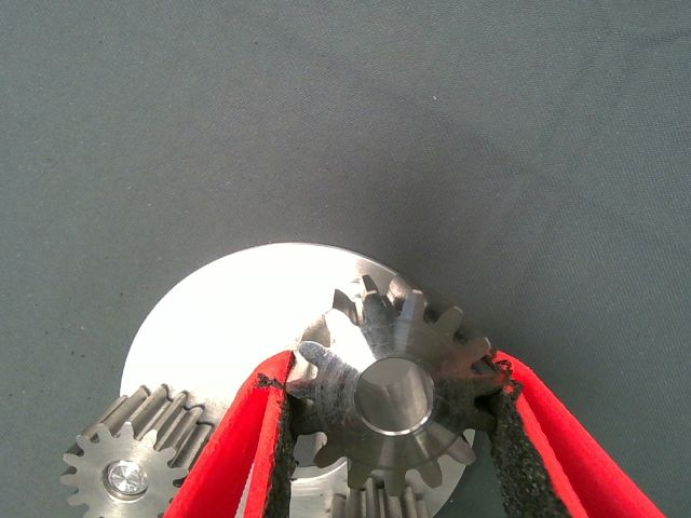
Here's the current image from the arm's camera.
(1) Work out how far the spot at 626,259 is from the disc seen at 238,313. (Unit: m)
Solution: Roughly 0.148 metres.
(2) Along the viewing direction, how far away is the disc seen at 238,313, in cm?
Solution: Around 15.1 centimetres.
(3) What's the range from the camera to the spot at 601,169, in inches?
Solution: 6.0 inches from the camera.
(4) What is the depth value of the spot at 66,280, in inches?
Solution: It's about 6.0 inches away.
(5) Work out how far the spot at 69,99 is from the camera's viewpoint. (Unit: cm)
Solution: It's 14.2 centimetres away.
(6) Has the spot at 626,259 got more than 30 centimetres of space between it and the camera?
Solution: No
